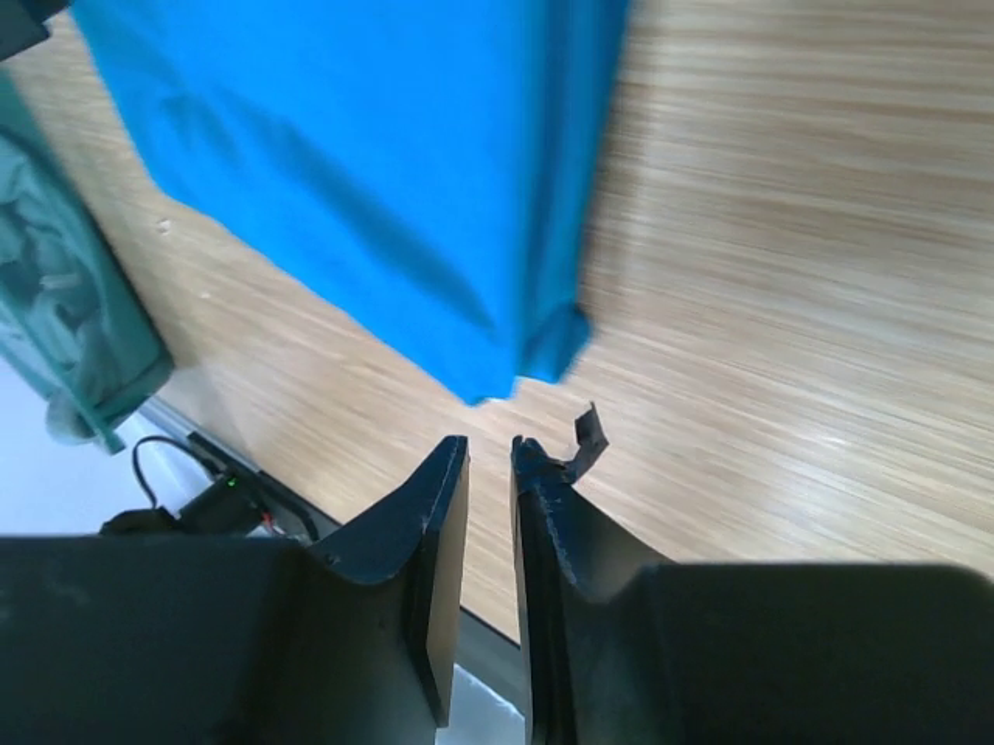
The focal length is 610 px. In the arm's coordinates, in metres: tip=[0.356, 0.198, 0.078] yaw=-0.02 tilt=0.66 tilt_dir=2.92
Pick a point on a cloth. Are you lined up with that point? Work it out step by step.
Cloth: pixel (398, 148)
Spot straight below the gripper: (621, 312)
Offset right in the picture ≈ -0.066 m
Offset up in the picture ≈ 0.043 m
Picture right, in the arm's axes = (cos(yaw), sin(yaw)) = (cos(-0.02), sin(-0.02)) = (1.000, -0.020)
Picture up, in the arm's axes = (-sin(yaw), cos(yaw)) = (0.020, 1.000)
Move = offset right × picture right + offset up × picture up = -0.066 × (1.000, -0.020) + 0.043 × (0.020, 1.000) = (-0.065, 0.044) m
Target = tip + move = (0.356, 0.198) + (-0.065, 0.044) = (0.291, 0.242) m
Distance to move = √((-0.065)² + 0.044²) = 0.078 m
Lined up (within 0.02 m)? 0.078 ≥ 0.02, so no
